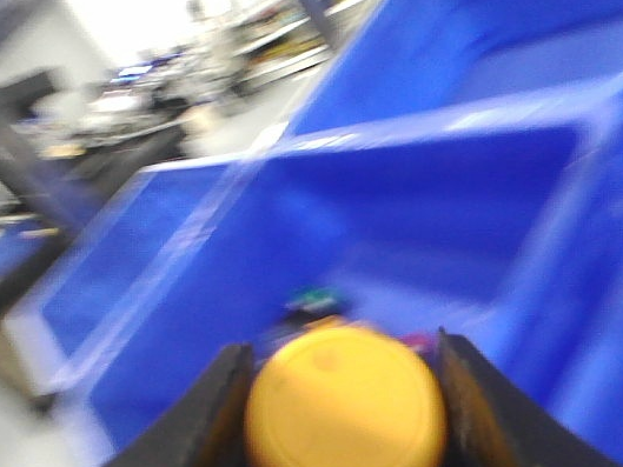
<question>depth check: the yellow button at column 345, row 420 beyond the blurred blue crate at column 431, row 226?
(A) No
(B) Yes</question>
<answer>A</answer>
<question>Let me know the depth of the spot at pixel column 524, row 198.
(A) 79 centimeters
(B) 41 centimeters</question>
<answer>B</answer>
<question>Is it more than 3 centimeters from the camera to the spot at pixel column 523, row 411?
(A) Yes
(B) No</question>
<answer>A</answer>
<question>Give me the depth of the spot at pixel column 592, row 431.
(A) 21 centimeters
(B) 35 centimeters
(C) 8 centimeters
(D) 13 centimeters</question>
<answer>A</answer>
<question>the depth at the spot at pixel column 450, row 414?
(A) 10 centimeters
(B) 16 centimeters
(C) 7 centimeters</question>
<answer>A</answer>
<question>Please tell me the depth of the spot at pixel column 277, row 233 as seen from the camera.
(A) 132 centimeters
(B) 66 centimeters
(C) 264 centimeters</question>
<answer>B</answer>
